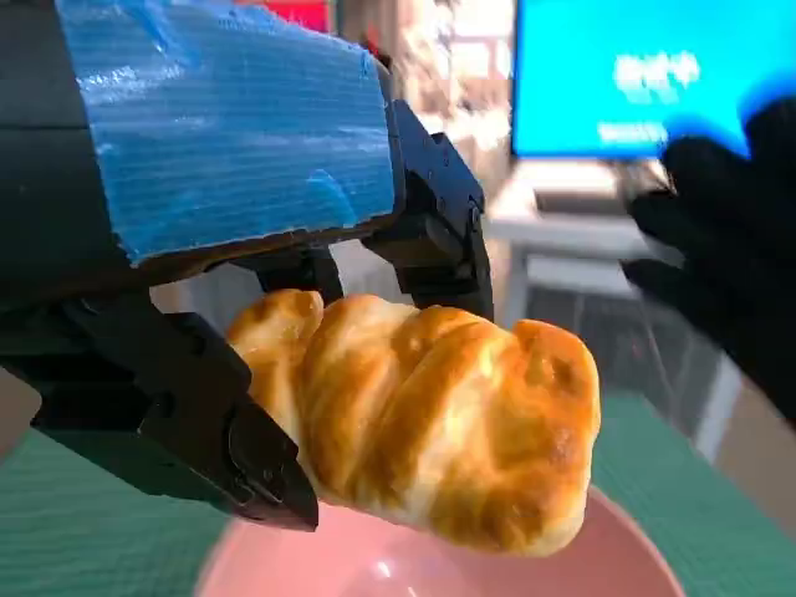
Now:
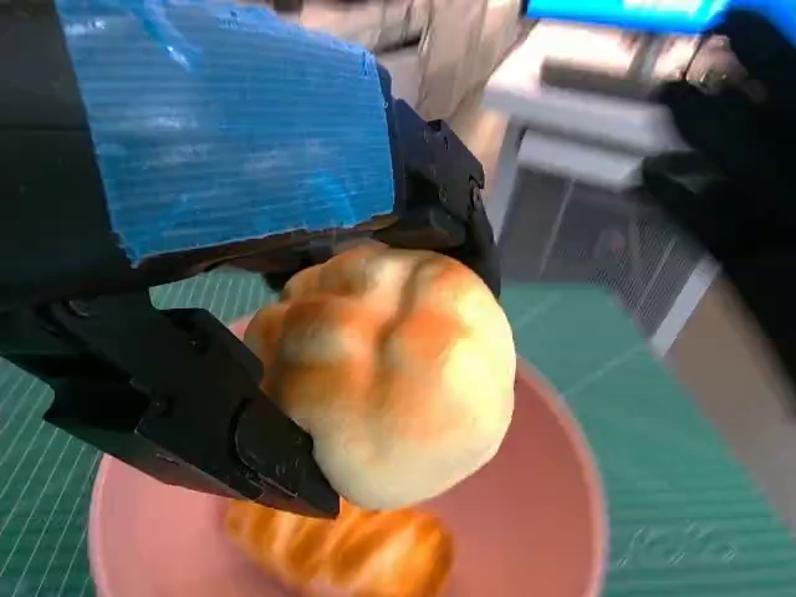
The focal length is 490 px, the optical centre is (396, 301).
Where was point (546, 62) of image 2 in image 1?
[537, 192]
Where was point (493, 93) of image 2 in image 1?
[492, 224]
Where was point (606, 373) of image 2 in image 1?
[653, 481]
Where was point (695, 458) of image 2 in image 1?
[773, 568]
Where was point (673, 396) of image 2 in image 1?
[729, 499]
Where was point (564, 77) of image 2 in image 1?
[556, 203]
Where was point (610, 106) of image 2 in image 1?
[603, 224]
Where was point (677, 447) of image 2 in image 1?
[748, 556]
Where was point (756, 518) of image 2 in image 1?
out of view
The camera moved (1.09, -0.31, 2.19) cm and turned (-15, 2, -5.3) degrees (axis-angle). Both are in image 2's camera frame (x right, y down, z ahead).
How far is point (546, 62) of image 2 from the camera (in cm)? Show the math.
In image 1: (537, 192)
Lens distortion: small
Without the rotation = (537, 192) rotated by (15, -2, 5.3) degrees = (548, 62)
Shift in x = 548 - 546 = 2 px, too small to triangulate
Estimated depth ≈ 101.4 cm
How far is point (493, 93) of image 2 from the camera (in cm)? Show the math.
In image 1: (492, 224)
Lens distortion: small
Without the rotation = (492, 224) rotated by (15, -2, 5.3) degrees = (494, 94)
Shift in x = 494 - 493 = 1 px, too small to triangulate
Estimated depth ≈ 93.3 cm
